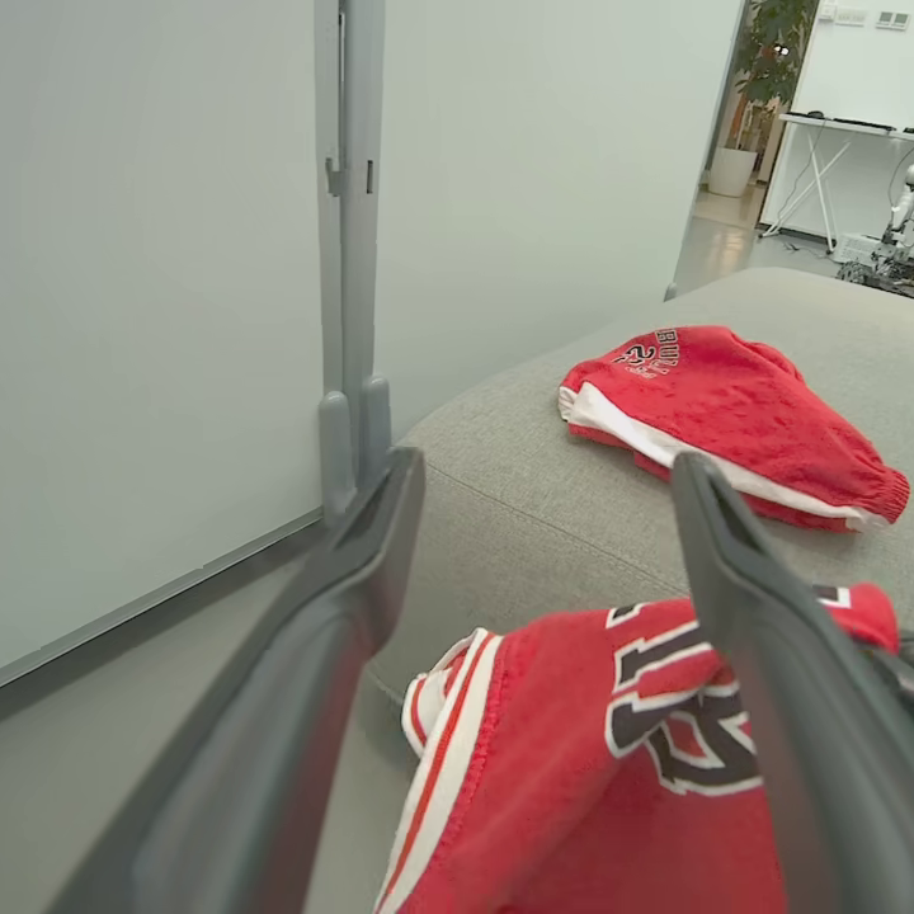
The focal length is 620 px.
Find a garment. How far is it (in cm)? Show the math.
Location: (695, 389)
Edges: (590, 360), (908, 488)
Apparent size = √((908 − 590)² + (488 − 360)²) = 343 px
True size ≈ 24.2 cm
Depth = focal length × true size ÷ apparent size = 620 × 24.2 ÷ 343 = 43.7 cm
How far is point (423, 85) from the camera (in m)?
0.67
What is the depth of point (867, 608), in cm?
12.7
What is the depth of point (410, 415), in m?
0.88
